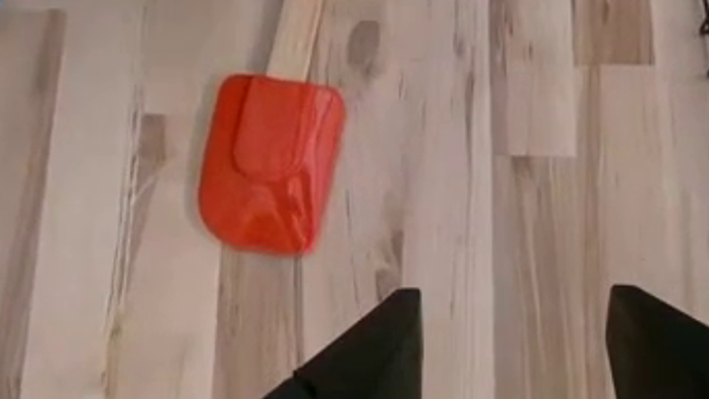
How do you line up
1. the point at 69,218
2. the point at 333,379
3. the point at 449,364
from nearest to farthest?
the point at 333,379, the point at 449,364, the point at 69,218

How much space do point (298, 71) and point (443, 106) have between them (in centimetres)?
7.5

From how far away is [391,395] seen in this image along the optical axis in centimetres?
7.7

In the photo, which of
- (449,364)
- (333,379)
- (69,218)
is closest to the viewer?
(333,379)

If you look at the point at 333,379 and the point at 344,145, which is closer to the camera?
the point at 333,379

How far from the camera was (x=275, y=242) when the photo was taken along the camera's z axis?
33.0 centimetres

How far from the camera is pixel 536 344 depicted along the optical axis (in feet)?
1.02

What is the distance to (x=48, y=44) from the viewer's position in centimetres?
37.1

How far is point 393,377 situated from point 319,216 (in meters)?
0.26

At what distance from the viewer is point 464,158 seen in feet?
1.10

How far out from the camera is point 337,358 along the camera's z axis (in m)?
0.08

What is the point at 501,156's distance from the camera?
0.33 meters

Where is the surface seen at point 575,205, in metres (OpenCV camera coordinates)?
(0.111, 0.003, 0.323)

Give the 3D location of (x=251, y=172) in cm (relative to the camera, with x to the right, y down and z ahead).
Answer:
(-4.8, -1.3, 33.3)

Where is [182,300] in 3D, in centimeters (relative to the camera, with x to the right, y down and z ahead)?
(-8.0, 4.8, 33.7)

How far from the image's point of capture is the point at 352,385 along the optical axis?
73 mm

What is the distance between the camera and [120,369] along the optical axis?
13.15 inches

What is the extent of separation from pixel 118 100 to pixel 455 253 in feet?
0.61

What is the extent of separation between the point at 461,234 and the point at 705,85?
0.15 metres

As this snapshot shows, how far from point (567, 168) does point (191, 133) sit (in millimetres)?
190

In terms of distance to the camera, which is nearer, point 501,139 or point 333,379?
point 333,379

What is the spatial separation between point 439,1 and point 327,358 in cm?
30.4

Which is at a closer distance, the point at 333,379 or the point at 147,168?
the point at 333,379
